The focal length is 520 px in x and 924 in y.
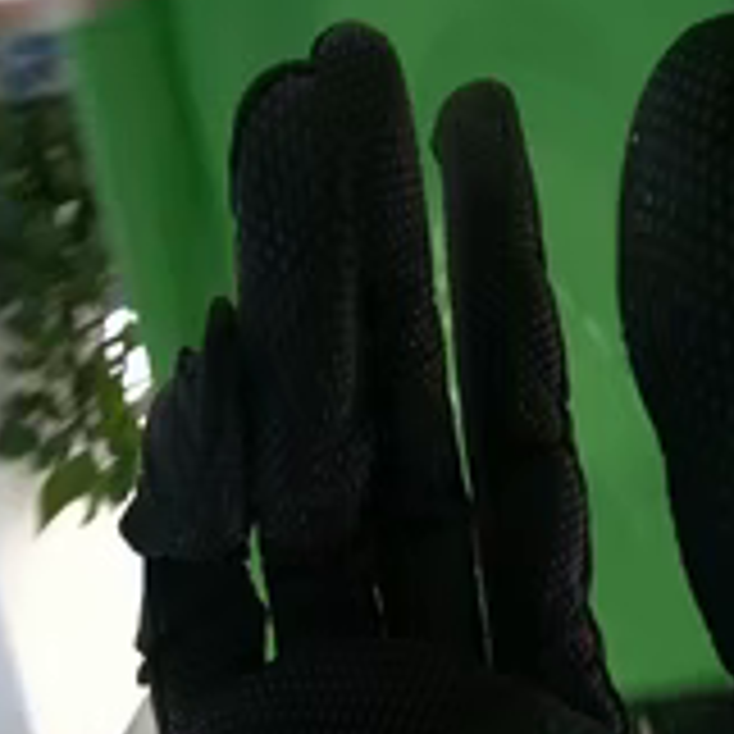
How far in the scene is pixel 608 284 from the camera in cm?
113.0

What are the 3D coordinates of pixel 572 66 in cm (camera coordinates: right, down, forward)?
(43.7, -35.9, 109.0)

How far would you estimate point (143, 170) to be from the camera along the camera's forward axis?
124.9 cm

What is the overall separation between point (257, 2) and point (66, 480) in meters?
2.131

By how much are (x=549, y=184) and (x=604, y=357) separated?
256 millimetres

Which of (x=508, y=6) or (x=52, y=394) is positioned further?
(x=52, y=394)

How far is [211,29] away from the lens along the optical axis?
4.009ft

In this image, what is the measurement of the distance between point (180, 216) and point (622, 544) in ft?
3.788

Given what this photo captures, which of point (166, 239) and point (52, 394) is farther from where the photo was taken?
point (52, 394)

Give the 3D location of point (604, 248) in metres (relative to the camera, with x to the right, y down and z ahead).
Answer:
(0.526, -0.148, 1.123)

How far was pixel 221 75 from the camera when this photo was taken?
1.231m

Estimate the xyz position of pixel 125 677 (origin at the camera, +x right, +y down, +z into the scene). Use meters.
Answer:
(-1.447, 1.050, 3.100)

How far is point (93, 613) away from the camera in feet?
9.536

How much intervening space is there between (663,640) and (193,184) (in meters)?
1.301

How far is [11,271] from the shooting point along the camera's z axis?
2.513 metres

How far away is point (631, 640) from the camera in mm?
1223

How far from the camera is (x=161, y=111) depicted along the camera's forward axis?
1247 millimetres

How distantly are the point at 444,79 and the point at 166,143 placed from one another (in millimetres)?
656

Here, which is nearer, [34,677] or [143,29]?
[143,29]

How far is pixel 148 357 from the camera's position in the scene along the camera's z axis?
1293 mm

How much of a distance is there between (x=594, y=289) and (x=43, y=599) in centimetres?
273.5
